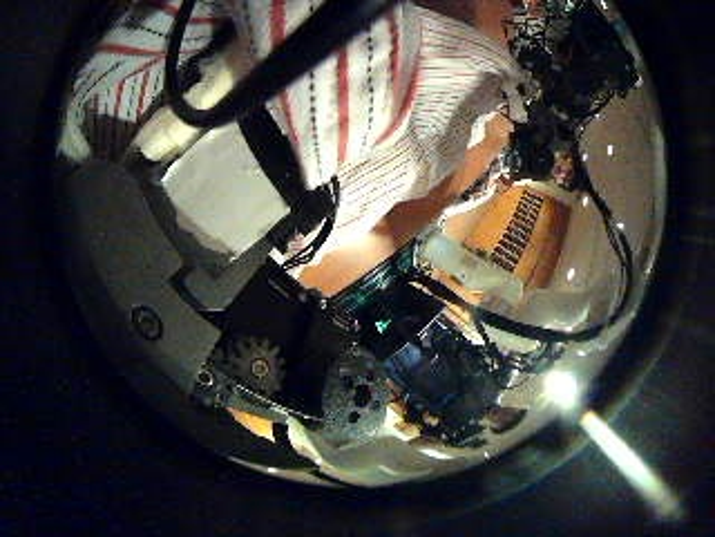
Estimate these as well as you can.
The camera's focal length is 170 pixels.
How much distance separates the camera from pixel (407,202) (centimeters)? 24.2 centimeters.
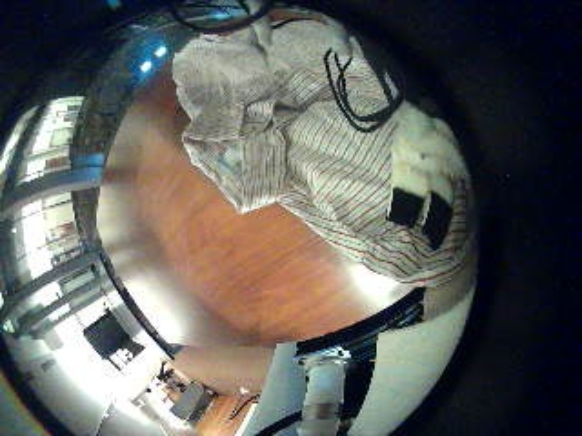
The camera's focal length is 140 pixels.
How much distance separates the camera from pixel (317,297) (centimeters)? 15.0 centimeters.
